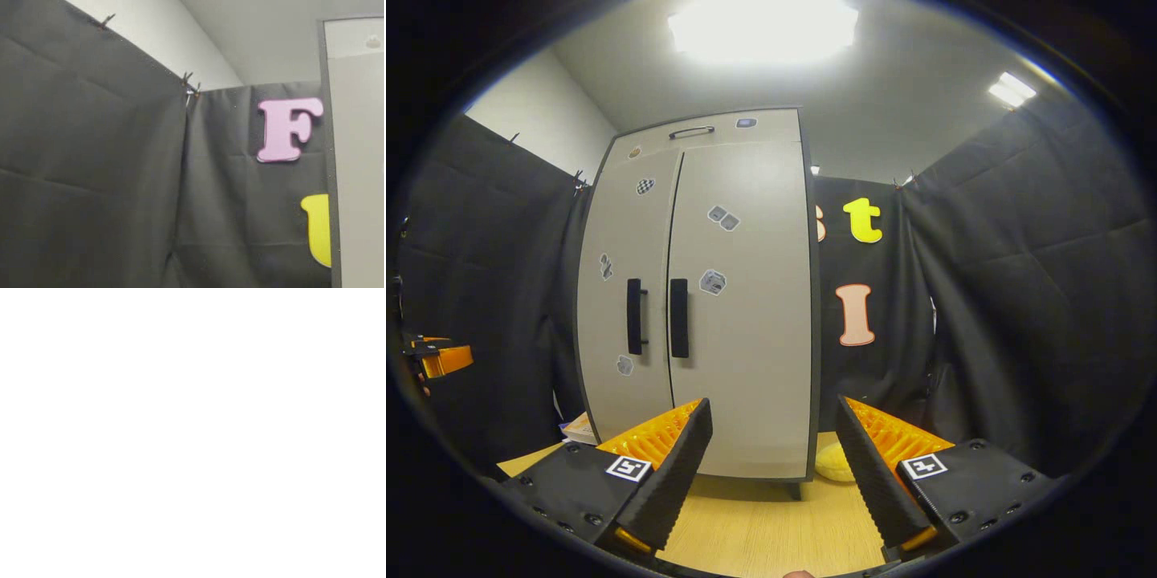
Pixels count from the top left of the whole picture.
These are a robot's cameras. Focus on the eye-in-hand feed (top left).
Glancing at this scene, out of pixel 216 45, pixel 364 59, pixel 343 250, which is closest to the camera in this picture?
pixel 343 250

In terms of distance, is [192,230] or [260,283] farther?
[192,230]

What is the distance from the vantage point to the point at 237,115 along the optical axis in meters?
1.528

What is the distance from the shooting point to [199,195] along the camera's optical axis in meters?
1.337

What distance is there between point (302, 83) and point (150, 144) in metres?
0.914

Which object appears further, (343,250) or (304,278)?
(304,278)

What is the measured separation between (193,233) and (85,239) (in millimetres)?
536

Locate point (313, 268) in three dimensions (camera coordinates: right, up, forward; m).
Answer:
(0.492, -0.599, 1.003)

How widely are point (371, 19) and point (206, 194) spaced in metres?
1.071

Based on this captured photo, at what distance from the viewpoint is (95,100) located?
1.122 m

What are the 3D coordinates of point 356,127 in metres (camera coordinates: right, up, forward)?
(0.342, 0.055, 0.533)

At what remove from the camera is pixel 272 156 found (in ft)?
4.409

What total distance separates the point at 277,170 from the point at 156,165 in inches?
22.56

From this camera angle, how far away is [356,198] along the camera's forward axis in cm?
47.0

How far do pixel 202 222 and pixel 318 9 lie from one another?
2.487m

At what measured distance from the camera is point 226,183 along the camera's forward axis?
1.339m

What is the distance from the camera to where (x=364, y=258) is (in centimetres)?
41.4

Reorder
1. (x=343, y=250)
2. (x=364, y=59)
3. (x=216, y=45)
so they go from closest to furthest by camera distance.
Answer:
(x=343, y=250) < (x=364, y=59) < (x=216, y=45)

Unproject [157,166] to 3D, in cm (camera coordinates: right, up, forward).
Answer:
(-16.4, -10.9, 133.4)

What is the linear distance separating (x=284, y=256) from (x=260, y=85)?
3.521 ft

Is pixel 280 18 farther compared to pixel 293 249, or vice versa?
pixel 280 18

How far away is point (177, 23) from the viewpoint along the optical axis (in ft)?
7.961

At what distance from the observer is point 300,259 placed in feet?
3.430
